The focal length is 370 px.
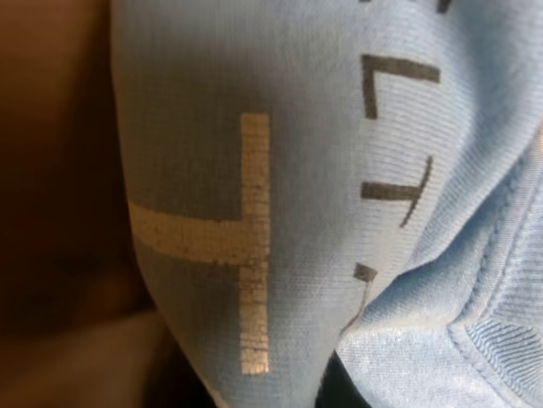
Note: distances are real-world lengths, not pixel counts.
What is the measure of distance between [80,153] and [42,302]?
3.9cm

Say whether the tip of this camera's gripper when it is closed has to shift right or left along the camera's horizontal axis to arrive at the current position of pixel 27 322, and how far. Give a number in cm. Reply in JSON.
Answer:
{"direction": "left", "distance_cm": 6.1}

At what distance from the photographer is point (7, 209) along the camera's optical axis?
8.7 cm

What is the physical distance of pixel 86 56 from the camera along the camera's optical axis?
87mm

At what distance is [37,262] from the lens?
9.2 centimetres

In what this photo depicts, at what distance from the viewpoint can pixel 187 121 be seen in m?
0.07

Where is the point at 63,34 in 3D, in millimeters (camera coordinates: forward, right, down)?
(86, -49, -40)

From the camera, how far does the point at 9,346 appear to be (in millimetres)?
90

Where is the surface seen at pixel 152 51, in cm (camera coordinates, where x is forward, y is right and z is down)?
(7.3, -2.4, -3.0)

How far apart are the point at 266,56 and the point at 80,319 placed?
0.258ft

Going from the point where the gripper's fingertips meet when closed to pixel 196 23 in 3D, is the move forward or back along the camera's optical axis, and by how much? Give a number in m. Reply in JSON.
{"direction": "back", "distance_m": 0.024}

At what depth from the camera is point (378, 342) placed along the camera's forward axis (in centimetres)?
14.2

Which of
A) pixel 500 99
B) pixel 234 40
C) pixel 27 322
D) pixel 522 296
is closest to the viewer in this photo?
pixel 234 40

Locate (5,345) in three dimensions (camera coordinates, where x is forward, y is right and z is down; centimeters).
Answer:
(9.0, -6.6, 3.5)

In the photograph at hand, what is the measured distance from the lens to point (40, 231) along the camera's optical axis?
0.09 m

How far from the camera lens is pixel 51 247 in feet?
0.30

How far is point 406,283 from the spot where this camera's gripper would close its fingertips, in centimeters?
6.8

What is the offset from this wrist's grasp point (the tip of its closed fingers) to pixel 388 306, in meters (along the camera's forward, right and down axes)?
(0.044, 0.045, 0.005)

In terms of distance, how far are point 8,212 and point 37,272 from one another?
16 millimetres

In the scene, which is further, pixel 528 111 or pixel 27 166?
pixel 528 111

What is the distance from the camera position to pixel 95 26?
0.09 metres

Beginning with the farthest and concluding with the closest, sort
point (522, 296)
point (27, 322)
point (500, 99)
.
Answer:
point (522, 296), point (500, 99), point (27, 322)

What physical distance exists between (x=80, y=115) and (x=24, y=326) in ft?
0.18

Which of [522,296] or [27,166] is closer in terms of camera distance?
[27,166]

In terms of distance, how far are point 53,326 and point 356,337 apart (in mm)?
102

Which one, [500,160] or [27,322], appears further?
[500,160]

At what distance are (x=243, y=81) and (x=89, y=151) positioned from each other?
4.5 cm
